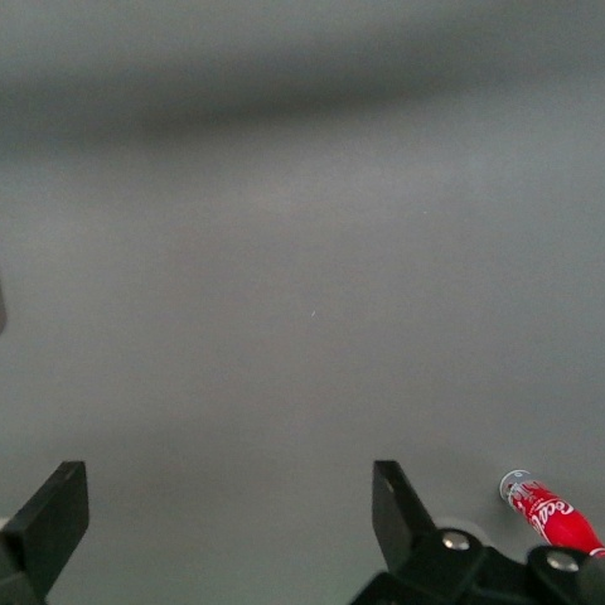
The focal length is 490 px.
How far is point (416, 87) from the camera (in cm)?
62.5
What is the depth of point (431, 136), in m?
0.63
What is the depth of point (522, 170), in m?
0.64
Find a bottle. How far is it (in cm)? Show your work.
Location: (551, 512)
Edge pixels: (538, 534), (568, 503)
Size in pixels = sqrt((568 - 538)**2 + (534 - 503)**2) = 43 px
Real size ~ 5.3 cm
Distance = focal length * real size / size in pixels = 490 * 5.3 / 43 = 60.4 cm
